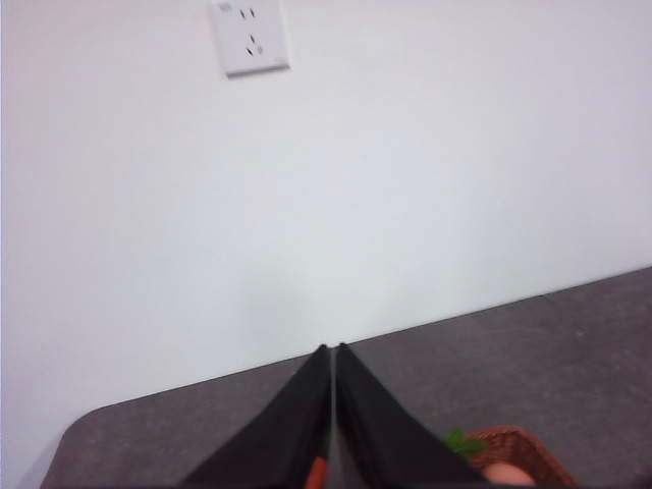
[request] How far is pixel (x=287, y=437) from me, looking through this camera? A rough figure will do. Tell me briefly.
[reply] Pixel (x=287, y=437) has a depth from the camera of 78 millimetres.
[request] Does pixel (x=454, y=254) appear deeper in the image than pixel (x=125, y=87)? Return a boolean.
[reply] true
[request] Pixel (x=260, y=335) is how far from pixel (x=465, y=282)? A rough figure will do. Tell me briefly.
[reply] From pixel (x=465, y=282) to pixel (x=260, y=335) it is 381 millimetres.
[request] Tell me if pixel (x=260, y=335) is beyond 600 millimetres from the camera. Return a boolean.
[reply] true
